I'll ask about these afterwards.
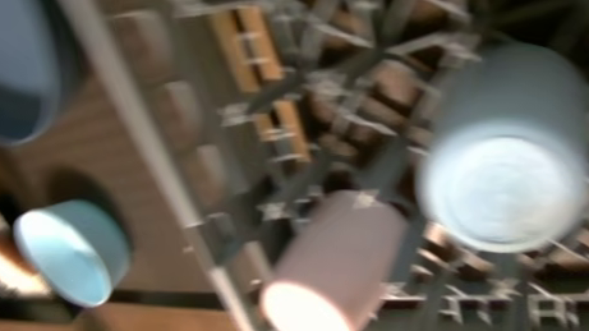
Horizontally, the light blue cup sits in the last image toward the left.
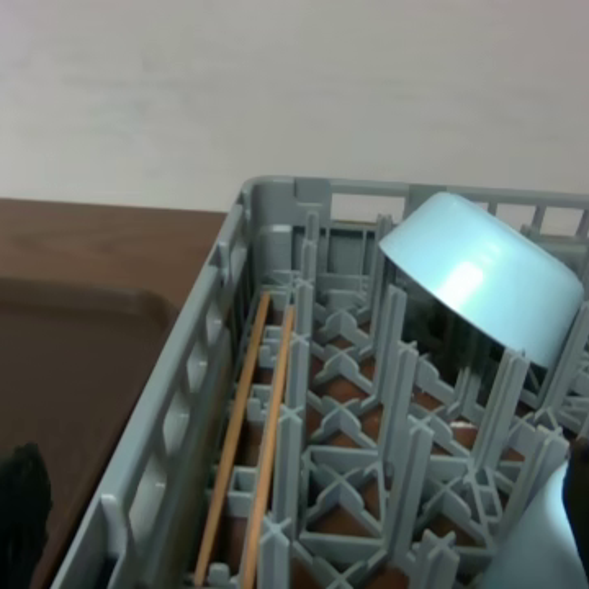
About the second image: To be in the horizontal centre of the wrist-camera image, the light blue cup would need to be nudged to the left.
